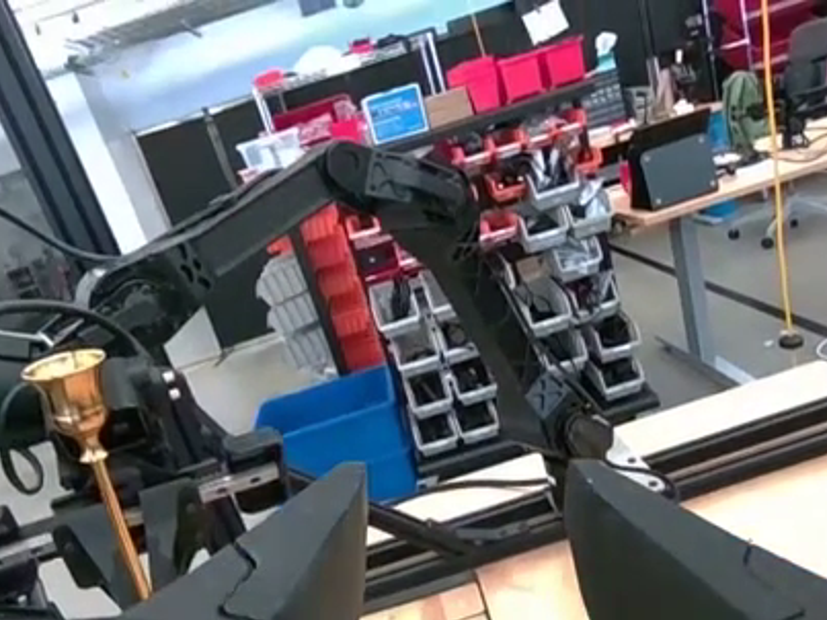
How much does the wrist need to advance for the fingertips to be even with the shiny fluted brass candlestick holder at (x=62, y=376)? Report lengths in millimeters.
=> approximately 206 mm
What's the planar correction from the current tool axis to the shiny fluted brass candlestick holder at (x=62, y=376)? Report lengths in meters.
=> left 0.177 m, down 0.060 m
